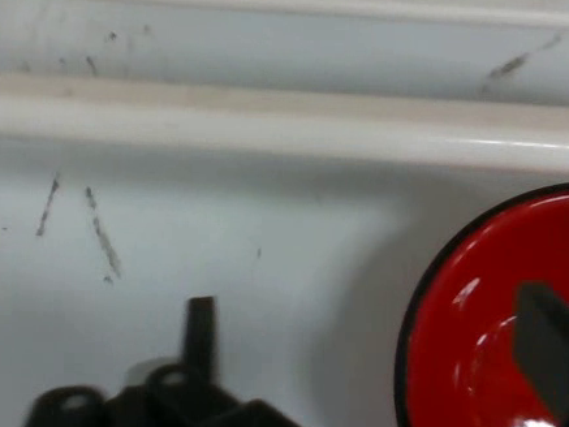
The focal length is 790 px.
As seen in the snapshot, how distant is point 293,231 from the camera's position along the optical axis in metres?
0.35

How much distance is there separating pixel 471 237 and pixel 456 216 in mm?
78

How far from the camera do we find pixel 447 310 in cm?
29.2

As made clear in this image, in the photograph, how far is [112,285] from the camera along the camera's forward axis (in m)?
0.34

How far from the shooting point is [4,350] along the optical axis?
33.7cm

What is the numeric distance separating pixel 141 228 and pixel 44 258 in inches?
1.76

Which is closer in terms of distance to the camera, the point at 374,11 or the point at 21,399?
the point at 374,11

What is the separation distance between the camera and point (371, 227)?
1.167 feet

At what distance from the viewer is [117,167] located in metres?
0.36

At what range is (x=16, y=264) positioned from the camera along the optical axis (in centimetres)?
34.5

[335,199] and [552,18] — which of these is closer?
[552,18]

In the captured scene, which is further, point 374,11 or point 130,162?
point 130,162

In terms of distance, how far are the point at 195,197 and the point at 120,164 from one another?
0.124ft

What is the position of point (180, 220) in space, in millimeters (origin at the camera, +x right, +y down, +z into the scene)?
(-47, 3, 352)

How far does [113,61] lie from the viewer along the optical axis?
1.182 feet

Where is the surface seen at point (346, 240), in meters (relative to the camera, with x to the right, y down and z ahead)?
(0.028, 0.012, 0.354)

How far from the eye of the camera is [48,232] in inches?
13.71

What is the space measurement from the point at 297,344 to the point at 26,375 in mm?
118

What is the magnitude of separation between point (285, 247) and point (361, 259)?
0.111ft

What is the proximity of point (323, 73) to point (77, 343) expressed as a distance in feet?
0.54

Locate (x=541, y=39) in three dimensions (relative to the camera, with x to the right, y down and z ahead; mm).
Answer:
(116, -79, 370)
